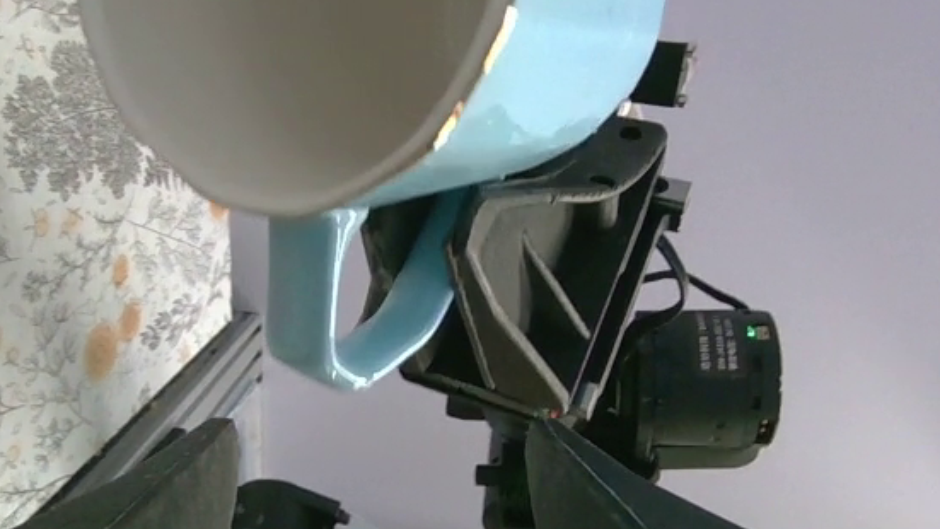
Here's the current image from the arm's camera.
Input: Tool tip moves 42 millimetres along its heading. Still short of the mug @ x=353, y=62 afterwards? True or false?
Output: False.
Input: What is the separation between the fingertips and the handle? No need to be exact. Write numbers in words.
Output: Eighteen millimetres.
